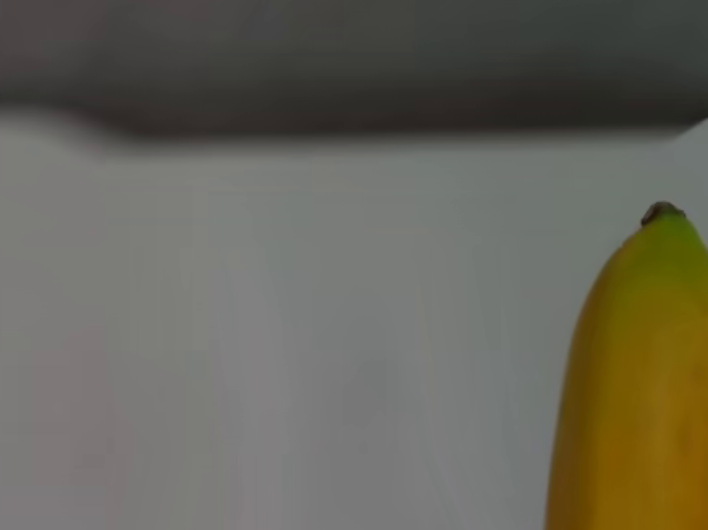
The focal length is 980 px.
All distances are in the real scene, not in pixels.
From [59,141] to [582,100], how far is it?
11.70 inches

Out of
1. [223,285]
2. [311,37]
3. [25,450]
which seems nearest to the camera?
[25,450]

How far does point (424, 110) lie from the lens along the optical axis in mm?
555

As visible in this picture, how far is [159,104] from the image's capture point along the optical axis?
506mm

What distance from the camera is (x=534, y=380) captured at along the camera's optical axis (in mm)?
430

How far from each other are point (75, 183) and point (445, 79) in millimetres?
207

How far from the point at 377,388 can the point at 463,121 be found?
214 mm

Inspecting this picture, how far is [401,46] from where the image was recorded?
0.516m

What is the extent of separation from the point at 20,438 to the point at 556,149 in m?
0.315

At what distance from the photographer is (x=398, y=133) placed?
0.561 meters

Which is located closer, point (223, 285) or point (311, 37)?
point (223, 285)

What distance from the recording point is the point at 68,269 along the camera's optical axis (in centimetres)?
42.5

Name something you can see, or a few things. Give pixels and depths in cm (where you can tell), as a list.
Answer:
- banana (650, 433)
- white table (223, 369): 40.5 cm

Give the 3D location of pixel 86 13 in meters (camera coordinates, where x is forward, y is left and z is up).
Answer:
(0.457, 0.122, 0.116)

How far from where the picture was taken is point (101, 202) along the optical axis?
1.485 feet

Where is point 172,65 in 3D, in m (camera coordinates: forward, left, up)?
(0.490, 0.090, 0.099)

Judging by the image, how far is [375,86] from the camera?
53.3cm

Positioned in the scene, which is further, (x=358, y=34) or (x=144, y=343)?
(x=358, y=34)
